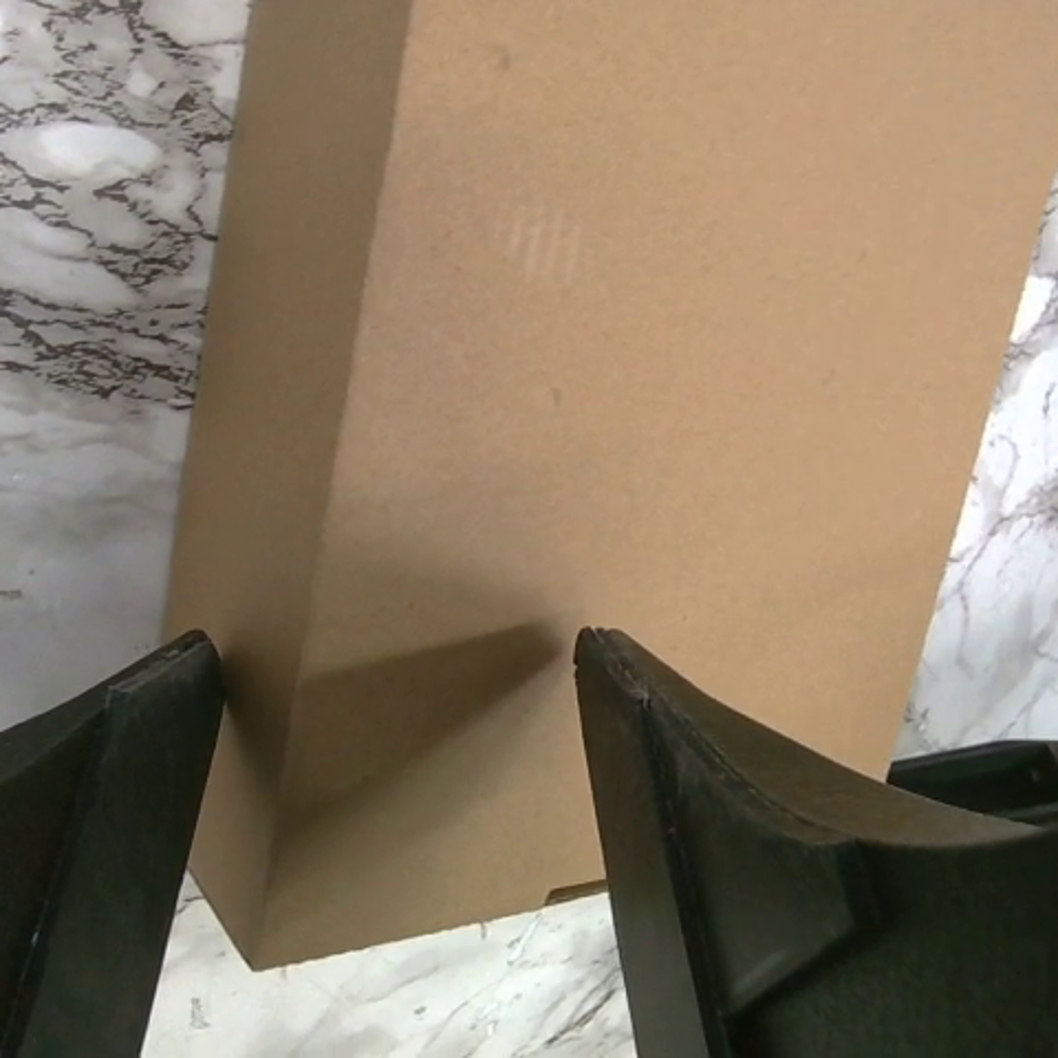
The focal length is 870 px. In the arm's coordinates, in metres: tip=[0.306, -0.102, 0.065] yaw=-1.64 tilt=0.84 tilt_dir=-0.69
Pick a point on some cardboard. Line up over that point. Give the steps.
Cardboard: at (616, 298)
Where the gripper would land: (398, 647)
Error right in the picture: about 0.032 m
Error up in the picture: about 0.058 m
Picture right, in the arm's axes = (cos(yaw), sin(yaw)) = (cos(-1.64), sin(-1.64)) = (-0.069, -0.998)
Picture up, in the arm's axes = (-sin(yaw), cos(yaw)) = (0.998, -0.069)
Move = error right * picture right + error up * picture up = 0.032 * (-0.069, -0.998) + 0.058 * (0.998, -0.069) = (0.056, -0.036) m
Goal = tip + move = (0.306, -0.102) + (0.056, -0.036) = (0.362, -0.138) m
Distance to move = sqrt(0.056^2 + (-0.036)^2) = 0.067 m
Lined up to begin with (within 0.02 m)? 0.067 >= 0.02, so no
